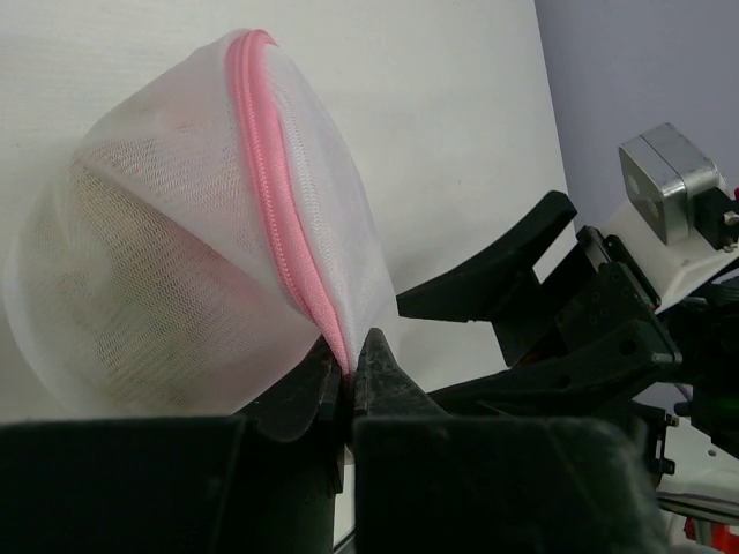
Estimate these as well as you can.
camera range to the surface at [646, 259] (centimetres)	22.3
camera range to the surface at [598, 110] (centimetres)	66.0
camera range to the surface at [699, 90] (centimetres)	57.8
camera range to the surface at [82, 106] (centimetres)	23.6
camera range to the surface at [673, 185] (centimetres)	18.7
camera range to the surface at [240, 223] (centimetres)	11.8
